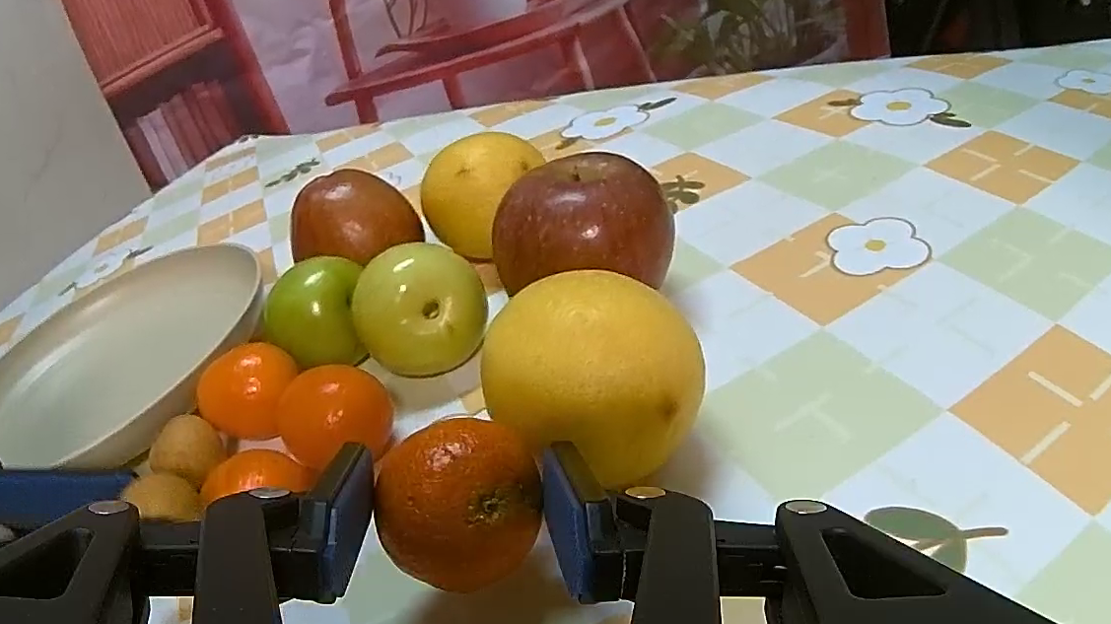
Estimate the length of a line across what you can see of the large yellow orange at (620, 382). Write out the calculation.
Real size ≈ 5.9 cm
Edges: (500, 312), (692, 424)
Apparent size = √((692 - 500)² + (424 - 312)²) = 222 px
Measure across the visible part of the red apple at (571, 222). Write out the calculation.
Real size ≈ 6.1 cm
Edges: (493, 226), (672, 217)
Apparent size = √((672 - 493)² + (226 - 217)²) = 179 px
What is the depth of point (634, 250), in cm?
22.6
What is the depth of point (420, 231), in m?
0.323
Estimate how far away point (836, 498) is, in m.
0.161
